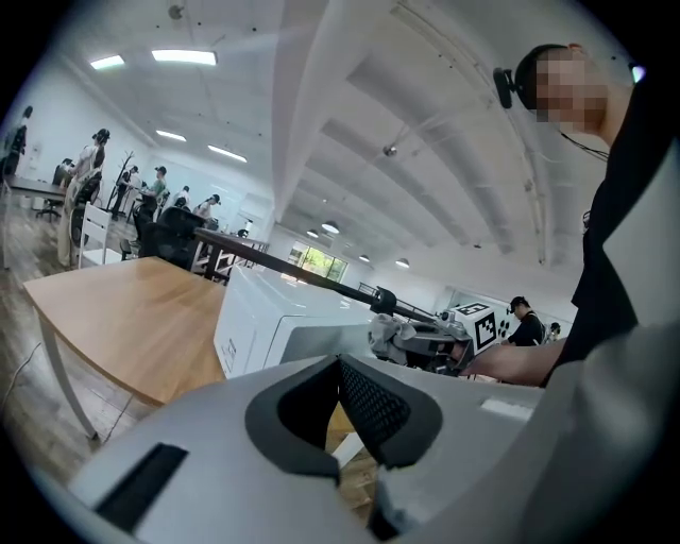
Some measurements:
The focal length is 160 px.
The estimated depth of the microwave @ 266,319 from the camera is 9.7 in.
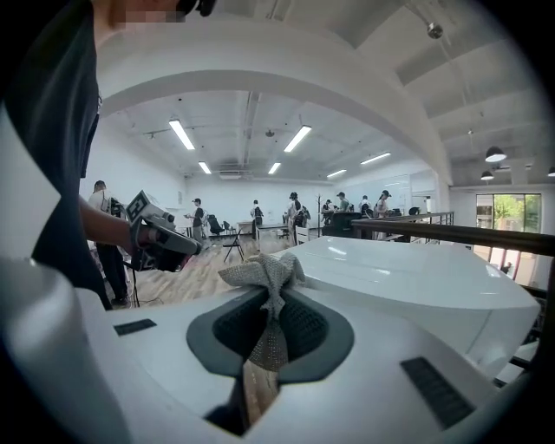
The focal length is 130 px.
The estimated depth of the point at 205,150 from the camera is 153.4 in.
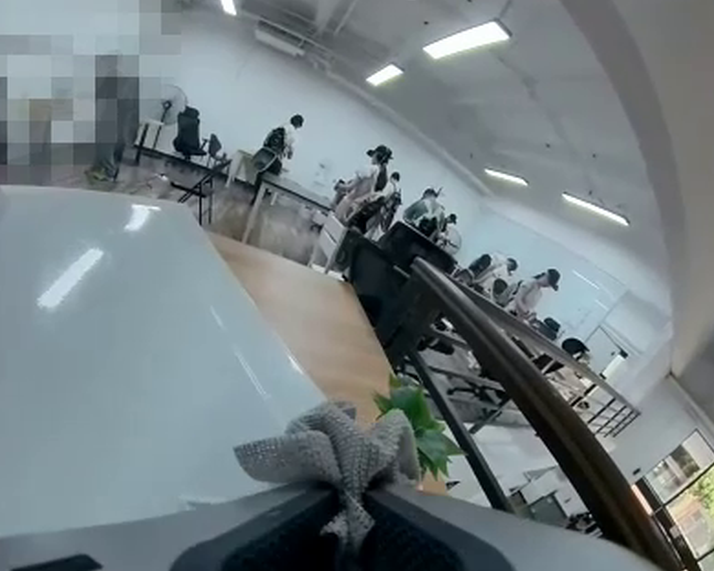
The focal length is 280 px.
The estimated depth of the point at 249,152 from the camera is 201.5 in.
